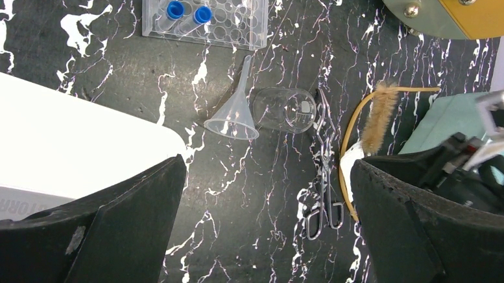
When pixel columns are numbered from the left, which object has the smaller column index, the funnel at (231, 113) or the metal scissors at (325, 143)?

the funnel

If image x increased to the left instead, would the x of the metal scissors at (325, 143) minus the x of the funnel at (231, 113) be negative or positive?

negative

